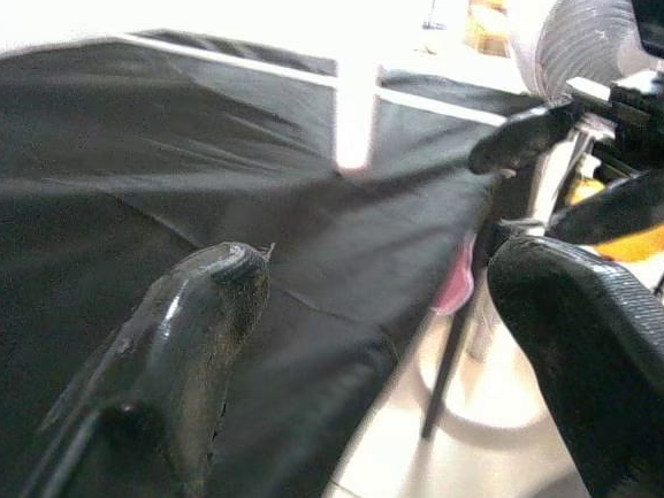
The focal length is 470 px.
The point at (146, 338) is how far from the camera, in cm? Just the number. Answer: 6.3
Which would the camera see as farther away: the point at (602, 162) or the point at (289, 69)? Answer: point at (289, 69)
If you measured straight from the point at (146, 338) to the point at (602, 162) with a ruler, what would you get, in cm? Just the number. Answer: 24.9
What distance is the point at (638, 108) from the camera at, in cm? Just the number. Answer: 21.2
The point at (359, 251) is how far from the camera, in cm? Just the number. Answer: 28.4
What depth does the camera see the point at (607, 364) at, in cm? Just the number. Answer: 6.5
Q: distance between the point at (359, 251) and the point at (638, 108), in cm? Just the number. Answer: 15.9
